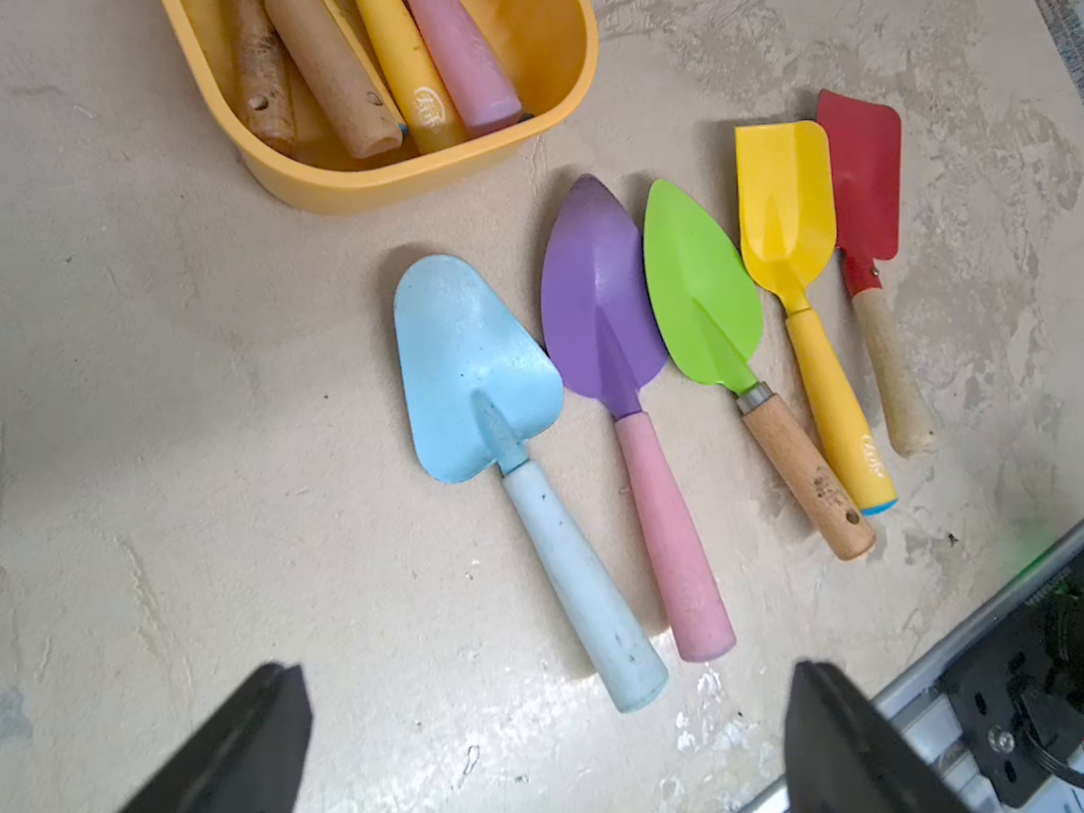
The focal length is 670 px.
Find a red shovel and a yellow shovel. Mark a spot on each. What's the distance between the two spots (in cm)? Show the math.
Red shovel: at (864, 126), depth ≈ 40.6 cm
Yellow shovel: at (784, 180), depth ≈ 37.3 cm
Difference in the image plane ≈ 7.1 cm
Depth difference = 40.6 - 37.3 = 3.3 cm
Total distance = √(difference in the image plane² + depth difference²) = √(7.1² + 3.3²) = 7.8 cm
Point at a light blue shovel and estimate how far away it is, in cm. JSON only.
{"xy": [479, 374], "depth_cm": 29.7}
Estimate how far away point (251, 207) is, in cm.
28.9
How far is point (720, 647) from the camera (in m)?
0.28
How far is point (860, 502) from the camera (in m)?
0.33
